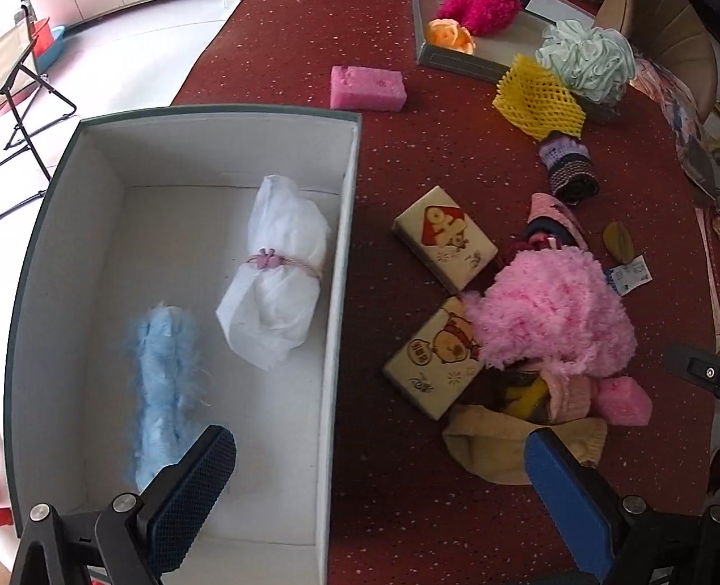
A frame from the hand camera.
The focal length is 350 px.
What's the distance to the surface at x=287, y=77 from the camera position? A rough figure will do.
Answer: 0.31 m
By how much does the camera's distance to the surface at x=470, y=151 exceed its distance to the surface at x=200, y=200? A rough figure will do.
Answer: 0.05 m
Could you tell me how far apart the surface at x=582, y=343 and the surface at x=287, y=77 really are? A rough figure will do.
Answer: 0.35 m
